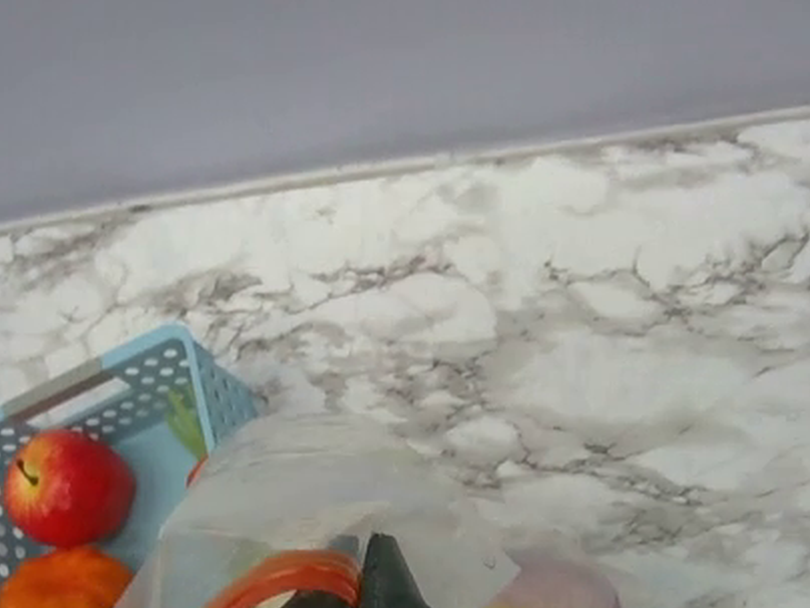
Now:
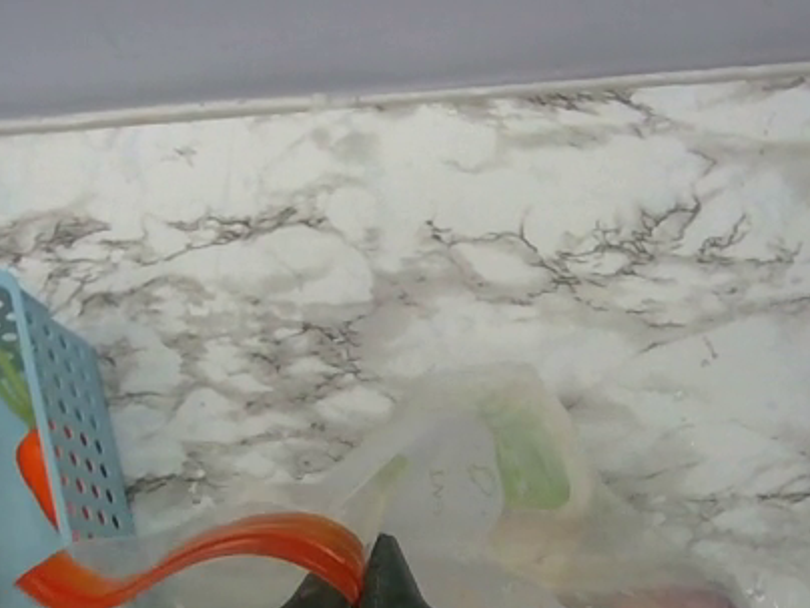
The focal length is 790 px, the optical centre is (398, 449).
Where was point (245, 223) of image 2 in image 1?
[379, 272]
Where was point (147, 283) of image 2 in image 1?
[294, 329]
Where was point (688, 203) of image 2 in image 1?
[797, 233]
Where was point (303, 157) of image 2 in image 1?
[430, 211]
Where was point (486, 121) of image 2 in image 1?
[598, 168]
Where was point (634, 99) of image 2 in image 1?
[741, 138]
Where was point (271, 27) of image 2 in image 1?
[400, 99]
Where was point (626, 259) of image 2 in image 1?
[736, 290]
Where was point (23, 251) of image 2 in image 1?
[188, 306]
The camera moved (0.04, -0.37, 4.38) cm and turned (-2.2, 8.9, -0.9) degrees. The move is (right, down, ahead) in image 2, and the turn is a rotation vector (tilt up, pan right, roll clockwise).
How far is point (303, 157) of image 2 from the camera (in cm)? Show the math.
Same point in image 1: (430, 211)
Lens distortion: small
Without the rotation = (430, 211) rotated by (2.2, -8.9, 0.9) degrees = (311, 176)
Disparity in y = 176 - 157 = 19 px
Pixels from centre = 176 - 449 = -273 px
Depth = (focal length · move down - pixels from centre · move ahead) / disparity = (790 · (-0.37) - (-273) · 4.38) / 19 = (-292.3 - (-1195.74)) / 19 = 903.44 / 19 = 47.5 cm
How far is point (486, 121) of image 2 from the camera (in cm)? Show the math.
Same point in image 1: (598, 168)
Lens distortion: small
Without the rotation = (598, 168) rotated by (2.2, -8.9, 0.9) degrees = (478, 144)
Disparity in y = 144 - 121 = 23 px
Pixels from centre = 144 - 449 = -305 px
Depth = (focal length · move down - pixels from centre · move ahead) / disparity = (790 · (-0.37) - (-305) · 4.38) / 23 = (-292.3 - (-1335.9)) / 23 = 1043.6 / 23 = 45.4 cm
